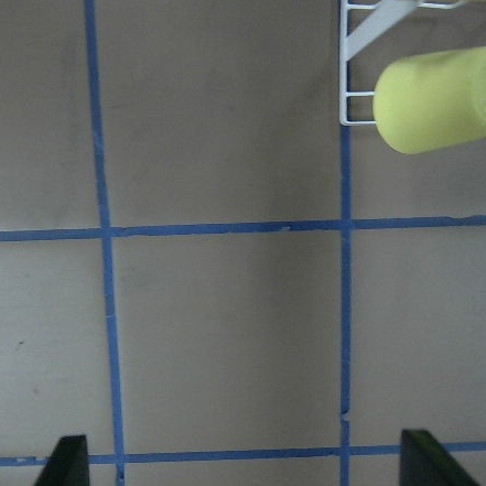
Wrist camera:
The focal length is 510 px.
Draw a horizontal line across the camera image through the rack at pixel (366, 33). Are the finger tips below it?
yes

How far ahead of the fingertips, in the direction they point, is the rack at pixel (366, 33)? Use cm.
28 cm

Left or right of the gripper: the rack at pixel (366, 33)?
right

